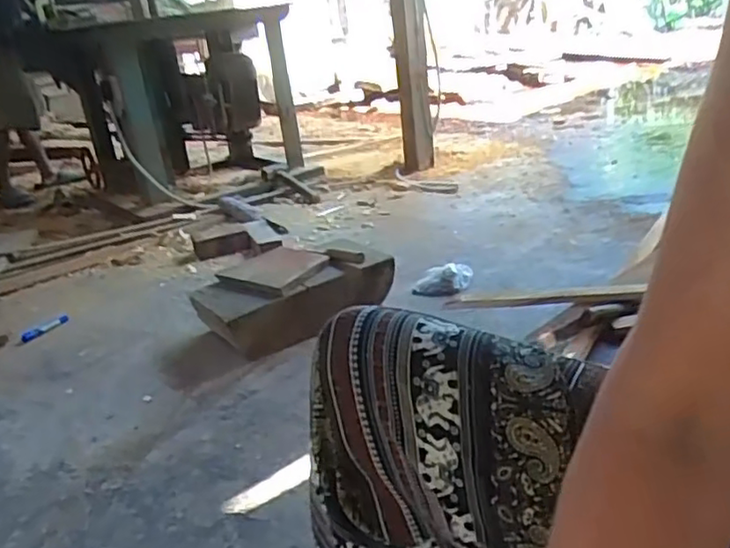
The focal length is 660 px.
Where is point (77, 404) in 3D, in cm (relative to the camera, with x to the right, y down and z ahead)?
(-61.8, 28.2, 143.6)

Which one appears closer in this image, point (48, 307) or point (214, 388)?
point (214, 388)

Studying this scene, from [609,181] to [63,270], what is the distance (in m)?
2.02

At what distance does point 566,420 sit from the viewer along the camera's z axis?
1.387 feet

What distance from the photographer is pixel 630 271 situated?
5.122ft

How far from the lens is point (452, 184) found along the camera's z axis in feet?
8.83

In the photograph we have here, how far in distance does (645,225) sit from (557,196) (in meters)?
0.46

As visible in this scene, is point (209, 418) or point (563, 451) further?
point (209, 418)

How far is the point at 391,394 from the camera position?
471 mm

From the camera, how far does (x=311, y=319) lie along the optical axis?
1.54 m

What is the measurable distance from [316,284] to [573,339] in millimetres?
590

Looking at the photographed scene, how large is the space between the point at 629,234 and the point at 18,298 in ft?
6.13

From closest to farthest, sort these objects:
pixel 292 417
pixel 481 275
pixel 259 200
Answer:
pixel 292 417, pixel 481 275, pixel 259 200

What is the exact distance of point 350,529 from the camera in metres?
0.53

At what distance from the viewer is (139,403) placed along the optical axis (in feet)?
4.64

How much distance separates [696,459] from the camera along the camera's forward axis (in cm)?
26.5

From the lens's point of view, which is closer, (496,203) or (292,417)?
(292,417)

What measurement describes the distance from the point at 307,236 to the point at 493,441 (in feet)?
6.34

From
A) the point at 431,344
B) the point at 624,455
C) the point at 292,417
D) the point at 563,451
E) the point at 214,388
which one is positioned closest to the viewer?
the point at 624,455

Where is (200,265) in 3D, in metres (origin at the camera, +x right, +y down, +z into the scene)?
(-0.527, -0.027, 2.129)

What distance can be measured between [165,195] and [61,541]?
1886 millimetres

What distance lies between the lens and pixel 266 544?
975 mm

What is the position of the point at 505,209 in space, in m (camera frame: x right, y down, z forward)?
(0.508, -0.233, 2.355)
